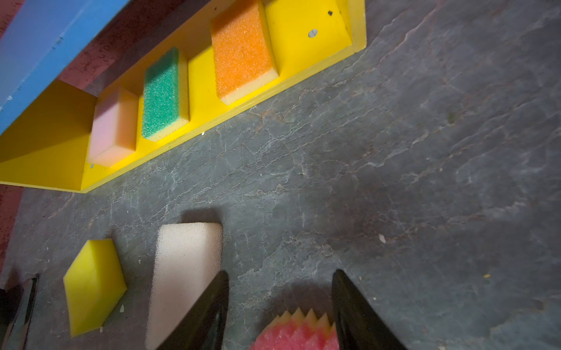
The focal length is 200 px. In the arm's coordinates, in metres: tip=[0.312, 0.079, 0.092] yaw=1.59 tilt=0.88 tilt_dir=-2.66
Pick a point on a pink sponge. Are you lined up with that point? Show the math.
Pink sponge: at (115, 117)
Going straight down, the gripper lands at: (320, 261)
Offset right in the picture ≈ -0.284 m
Offset up in the picture ≈ 0.176 m
Picture right, in the arm's axes = (cos(yaw), sin(yaw)) = (cos(1.59), sin(1.59)) = (-0.019, 1.000)
Picture up, in the arm's axes = (-sin(yaw), cos(yaw)) = (-1.000, -0.019)
Move = offset right · picture right + offset up · picture up = -0.284 · (-0.019, 1.000) + 0.176 · (-1.000, -0.019) = (-0.171, -0.287) m
Target = tip + move = (0.312, 0.079) + (-0.171, -0.287) = (0.141, -0.208) m
Length of the move = √((-0.171)² + (-0.287)²) = 0.334 m
Lined up (within 0.02 m)? 0.334 ≥ 0.02, so no
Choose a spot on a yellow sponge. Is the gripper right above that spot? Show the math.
Yellow sponge: at (94, 280)
Going straight down, the gripper lands at: (320, 261)
Offset right in the picture ≈ -0.281 m
Offset up in the picture ≈ -0.033 m
Picture right, in the arm's axes = (cos(yaw), sin(yaw)) = (cos(1.59), sin(1.59)) = (-0.019, 1.000)
Picture up, in the arm's axes = (-sin(yaw), cos(yaw)) = (-1.000, -0.019)
Move = offset right · picture right + offset up · picture up = -0.281 · (-0.019, 1.000) + (-0.033) · (-1.000, -0.019) = (0.038, -0.280) m
Target = tip + move = (0.312, 0.079) + (0.038, -0.280) = (0.350, -0.201) m
Length of the move = √(0.038² + (-0.280)²) = 0.283 m
Lined up (within 0.02 m)? 0.283 ≥ 0.02, so no
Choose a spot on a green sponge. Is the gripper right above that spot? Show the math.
Green sponge: at (166, 92)
Going straight down, the gripper lands at: (320, 261)
Offset right in the picture ≈ -0.185 m
Offset up in the picture ≈ 0.191 m
Picture right, in the arm's axes = (cos(yaw), sin(yaw)) = (cos(1.59), sin(1.59)) = (-0.019, 1.000)
Picture up, in the arm's axes = (-sin(yaw), cos(yaw)) = (-1.000, -0.019)
Move = offset right · picture right + offset up · picture up = -0.185 · (-0.019, 1.000) + 0.191 · (-1.000, -0.019) = (-0.187, -0.189) m
Target = tip + move = (0.312, 0.079) + (-0.187, -0.189) = (0.125, -0.110) m
Length of the move = √((-0.187)² + (-0.189)²) = 0.266 m
Lined up (within 0.02 m)? 0.266 ≥ 0.02, so no
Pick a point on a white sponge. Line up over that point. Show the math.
White sponge: at (188, 263)
Going straight down, the gripper lands at: (320, 261)
Offset right in the picture ≈ -0.122 m
Offset up in the picture ≈ -0.006 m
Picture right, in the arm's axes = (cos(yaw), sin(yaw)) = (cos(1.59), sin(1.59)) = (-0.019, 1.000)
Picture up, in the arm's axes = (-sin(yaw), cos(yaw)) = (-1.000, -0.019)
Move = offset right · picture right + offset up · picture up = -0.122 · (-0.019, 1.000) + (-0.006) · (-1.000, -0.019) = (0.008, -0.122) m
Target = tip + move = (0.312, 0.079) + (0.008, -0.122) = (0.320, -0.043) m
Length of the move = √(0.008² + (-0.122)²) = 0.122 m
Lined up before the move (within 0.02 m)? 0.122 ≥ 0.02, so no
